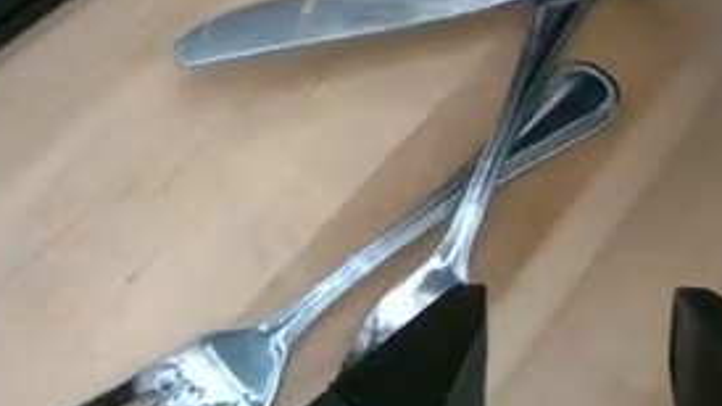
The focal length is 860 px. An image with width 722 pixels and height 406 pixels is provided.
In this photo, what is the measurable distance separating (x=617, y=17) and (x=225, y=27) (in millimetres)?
120

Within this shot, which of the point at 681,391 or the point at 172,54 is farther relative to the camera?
the point at 172,54

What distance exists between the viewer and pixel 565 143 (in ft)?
0.781

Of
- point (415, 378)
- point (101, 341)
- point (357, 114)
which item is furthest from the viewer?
point (357, 114)

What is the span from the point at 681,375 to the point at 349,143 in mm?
150

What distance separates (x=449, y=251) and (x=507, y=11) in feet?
0.277

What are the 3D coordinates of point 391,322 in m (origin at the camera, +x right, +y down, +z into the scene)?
(0.008, 0.029, 0.211)

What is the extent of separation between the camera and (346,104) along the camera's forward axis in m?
0.241

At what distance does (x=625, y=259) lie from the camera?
22.4 cm

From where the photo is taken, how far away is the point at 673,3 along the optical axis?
26.4 centimetres

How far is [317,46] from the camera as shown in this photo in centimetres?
24.9

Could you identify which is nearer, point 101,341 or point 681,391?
point 681,391

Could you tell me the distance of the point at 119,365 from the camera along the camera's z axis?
206mm

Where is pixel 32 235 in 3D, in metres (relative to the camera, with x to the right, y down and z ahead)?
(-0.078, 0.008, 0.219)

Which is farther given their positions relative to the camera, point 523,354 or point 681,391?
point 523,354

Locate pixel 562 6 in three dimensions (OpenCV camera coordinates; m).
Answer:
(0.063, -0.061, 0.259)

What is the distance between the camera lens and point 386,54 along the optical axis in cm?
24.9

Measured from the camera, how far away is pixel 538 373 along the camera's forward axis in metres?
0.209

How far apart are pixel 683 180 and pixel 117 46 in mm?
163

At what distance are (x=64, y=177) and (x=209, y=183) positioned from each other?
3.5cm

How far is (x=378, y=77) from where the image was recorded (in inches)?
9.66

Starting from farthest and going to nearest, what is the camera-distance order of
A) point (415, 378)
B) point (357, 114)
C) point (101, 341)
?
1. point (357, 114)
2. point (101, 341)
3. point (415, 378)

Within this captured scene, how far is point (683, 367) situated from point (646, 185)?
0.488 feet
